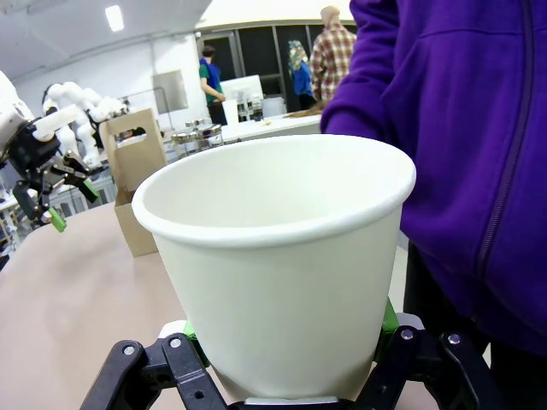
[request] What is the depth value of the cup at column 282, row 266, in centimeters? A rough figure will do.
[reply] 6 cm
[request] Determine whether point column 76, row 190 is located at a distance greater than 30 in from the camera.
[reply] yes
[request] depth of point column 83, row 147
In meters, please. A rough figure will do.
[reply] 2.43 m
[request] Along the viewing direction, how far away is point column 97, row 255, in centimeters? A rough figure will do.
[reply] 50 cm
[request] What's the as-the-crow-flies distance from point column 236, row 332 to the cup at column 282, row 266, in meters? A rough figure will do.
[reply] 0.03 m
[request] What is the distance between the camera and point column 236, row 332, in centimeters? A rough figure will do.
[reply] 8 cm
